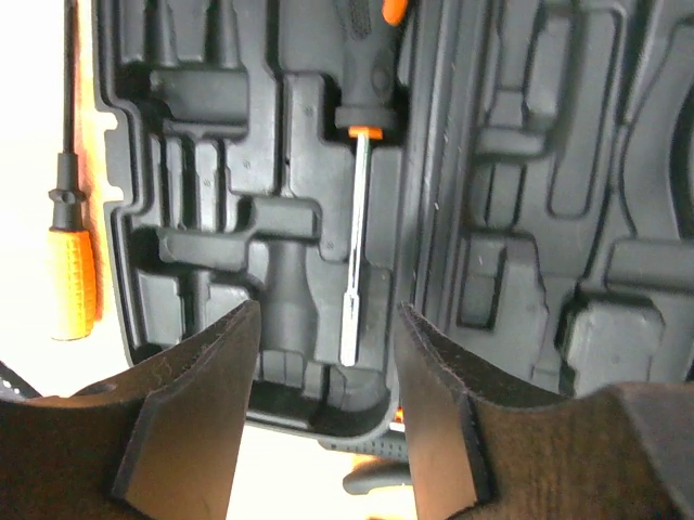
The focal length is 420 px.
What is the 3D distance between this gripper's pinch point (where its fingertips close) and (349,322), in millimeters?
52

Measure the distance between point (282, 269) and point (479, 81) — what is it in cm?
11.9

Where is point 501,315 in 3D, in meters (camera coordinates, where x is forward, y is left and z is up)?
(0.178, -0.066, -0.025)

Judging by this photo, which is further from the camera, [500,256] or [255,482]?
[255,482]

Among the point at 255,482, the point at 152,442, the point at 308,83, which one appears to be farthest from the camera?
the point at 255,482

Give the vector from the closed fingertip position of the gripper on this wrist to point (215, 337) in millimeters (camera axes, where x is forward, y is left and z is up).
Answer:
(-42, 26, -1)

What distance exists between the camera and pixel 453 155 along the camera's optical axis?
0.17 m

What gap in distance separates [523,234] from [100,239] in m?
0.23

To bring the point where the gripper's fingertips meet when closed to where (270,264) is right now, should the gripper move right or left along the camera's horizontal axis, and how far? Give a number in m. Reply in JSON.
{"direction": "left", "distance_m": 0.029}

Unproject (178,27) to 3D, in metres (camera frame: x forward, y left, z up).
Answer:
(0.180, 0.071, 0.099)

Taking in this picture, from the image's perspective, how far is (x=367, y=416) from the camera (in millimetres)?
213

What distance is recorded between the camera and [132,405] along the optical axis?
0.199 ft

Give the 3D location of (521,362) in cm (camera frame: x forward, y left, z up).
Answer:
(18.1, -7.6, -4.5)

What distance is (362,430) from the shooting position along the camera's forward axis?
8.12 inches

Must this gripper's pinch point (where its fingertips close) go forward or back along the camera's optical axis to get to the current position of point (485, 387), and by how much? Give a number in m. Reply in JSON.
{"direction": "back", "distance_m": 0.073}

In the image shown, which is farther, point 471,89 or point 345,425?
point 345,425

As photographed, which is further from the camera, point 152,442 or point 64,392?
point 64,392

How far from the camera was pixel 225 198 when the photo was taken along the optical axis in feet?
0.66

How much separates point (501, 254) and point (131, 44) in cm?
18.5

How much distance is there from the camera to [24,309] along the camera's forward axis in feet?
0.89

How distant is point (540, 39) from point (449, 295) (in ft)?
0.33

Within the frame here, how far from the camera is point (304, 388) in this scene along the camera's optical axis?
0.23 metres

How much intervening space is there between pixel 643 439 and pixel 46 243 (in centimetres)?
28.2

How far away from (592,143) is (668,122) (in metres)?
0.03

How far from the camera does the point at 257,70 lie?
0.18 m

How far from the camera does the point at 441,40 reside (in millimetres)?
157

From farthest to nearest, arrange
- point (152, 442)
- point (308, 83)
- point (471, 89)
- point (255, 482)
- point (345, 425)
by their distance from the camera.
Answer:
point (255, 482) > point (345, 425) > point (308, 83) > point (471, 89) > point (152, 442)
